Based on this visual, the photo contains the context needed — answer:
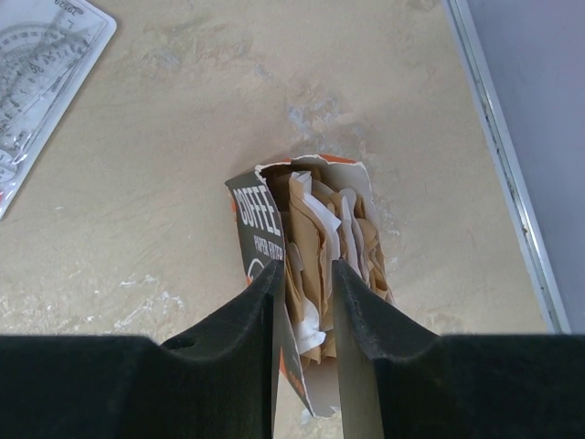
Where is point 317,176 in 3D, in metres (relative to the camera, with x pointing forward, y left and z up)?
(0.215, -0.014, 0.023)

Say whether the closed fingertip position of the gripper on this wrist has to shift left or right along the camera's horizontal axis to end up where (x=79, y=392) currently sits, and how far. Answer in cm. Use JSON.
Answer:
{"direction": "left", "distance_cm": 2.3}

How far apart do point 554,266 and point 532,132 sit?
15.0 centimetres

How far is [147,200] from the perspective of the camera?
31.4cm

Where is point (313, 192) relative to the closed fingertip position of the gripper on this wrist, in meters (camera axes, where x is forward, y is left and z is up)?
(0.053, -0.005, 0.031)

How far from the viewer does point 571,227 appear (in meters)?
0.365

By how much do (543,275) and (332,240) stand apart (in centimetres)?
31.6

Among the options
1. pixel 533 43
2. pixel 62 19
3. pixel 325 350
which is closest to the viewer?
pixel 325 350

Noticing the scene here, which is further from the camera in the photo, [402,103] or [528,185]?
[528,185]

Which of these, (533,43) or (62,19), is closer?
(62,19)

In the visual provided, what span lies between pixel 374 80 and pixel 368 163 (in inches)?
2.71

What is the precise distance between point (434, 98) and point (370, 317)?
30.2cm

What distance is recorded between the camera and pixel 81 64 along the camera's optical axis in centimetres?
29.7

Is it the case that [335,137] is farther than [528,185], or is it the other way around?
[528,185]

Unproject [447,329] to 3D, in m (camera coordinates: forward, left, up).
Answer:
(0.361, -0.144, -0.103)

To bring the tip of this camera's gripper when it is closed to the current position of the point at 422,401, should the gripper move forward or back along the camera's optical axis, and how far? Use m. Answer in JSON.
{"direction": "back", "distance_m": 0.106}

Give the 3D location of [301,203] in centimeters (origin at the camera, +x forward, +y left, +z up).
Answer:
(18.8, -0.4, 0.8)

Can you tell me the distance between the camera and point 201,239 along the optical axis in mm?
322

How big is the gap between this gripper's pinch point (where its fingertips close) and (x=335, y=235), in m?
0.036

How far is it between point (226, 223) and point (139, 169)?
0.078m

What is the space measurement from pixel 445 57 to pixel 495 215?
149 mm

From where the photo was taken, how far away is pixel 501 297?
0.366 metres

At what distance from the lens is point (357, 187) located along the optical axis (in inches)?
8.28

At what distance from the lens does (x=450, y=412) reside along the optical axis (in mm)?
35

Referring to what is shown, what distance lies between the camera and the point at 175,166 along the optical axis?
0.314 meters

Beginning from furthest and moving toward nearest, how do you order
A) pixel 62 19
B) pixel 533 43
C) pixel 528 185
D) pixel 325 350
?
pixel 528 185
pixel 533 43
pixel 62 19
pixel 325 350

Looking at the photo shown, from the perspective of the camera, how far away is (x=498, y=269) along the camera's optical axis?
0.363 metres
